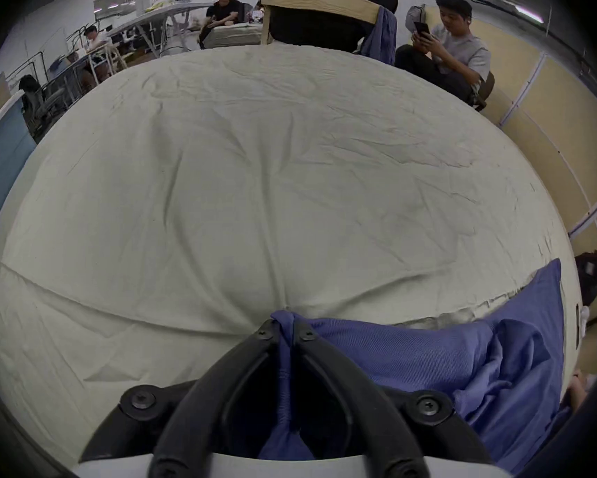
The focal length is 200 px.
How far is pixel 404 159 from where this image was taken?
17.7 centimetres

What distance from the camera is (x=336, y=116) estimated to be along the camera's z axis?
19.5cm

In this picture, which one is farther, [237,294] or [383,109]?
[383,109]

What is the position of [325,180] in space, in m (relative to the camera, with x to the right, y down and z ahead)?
(0.021, -0.044, 0.145)

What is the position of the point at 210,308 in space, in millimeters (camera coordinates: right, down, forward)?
(-47, 38, 96)

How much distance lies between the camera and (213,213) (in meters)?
0.121

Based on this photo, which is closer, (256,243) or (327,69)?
(256,243)

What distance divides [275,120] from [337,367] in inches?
8.11

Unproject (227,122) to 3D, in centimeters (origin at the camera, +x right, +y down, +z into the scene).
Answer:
(-6.9, -11.6, 16.7)

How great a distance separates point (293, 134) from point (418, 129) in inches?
7.68

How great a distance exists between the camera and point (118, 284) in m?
0.089

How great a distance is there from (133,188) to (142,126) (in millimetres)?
108

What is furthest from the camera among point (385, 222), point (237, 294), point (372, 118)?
point (372, 118)

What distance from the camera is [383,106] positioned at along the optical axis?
0.237 m

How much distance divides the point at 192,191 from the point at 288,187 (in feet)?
0.228

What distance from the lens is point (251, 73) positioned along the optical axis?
242 millimetres

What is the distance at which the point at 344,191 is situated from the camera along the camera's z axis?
5.65 inches

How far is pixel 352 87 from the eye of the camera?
0.255 m

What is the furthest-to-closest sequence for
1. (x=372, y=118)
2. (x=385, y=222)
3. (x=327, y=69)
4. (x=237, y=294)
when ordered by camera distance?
(x=327, y=69) → (x=372, y=118) → (x=385, y=222) → (x=237, y=294)

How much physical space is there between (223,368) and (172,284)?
0.059 metres

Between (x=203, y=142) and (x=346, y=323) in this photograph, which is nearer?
(x=346, y=323)

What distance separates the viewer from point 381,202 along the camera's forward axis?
14.5 centimetres

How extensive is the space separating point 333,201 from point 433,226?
0.091 meters
